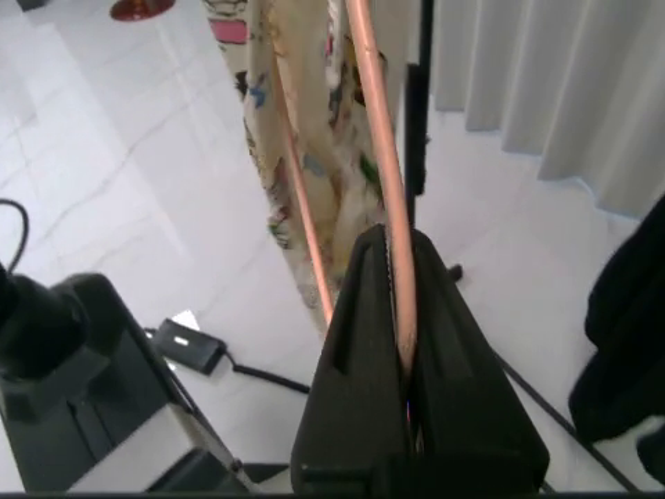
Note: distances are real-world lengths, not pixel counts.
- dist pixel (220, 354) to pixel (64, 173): 1.18 m
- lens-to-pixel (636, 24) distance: 1.11 m
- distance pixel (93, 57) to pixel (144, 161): 1.12 m
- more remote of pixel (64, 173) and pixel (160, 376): pixel (64, 173)
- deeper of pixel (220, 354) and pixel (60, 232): pixel (60, 232)
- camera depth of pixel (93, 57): 2.53 m
